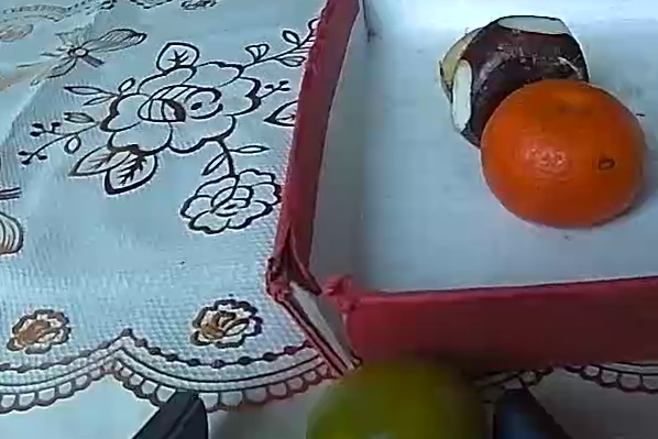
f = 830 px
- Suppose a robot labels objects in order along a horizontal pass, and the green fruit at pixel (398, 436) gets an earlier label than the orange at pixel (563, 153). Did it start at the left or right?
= left
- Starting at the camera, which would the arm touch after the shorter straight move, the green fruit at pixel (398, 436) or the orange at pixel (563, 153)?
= the green fruit
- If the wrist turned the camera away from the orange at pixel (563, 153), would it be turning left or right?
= left
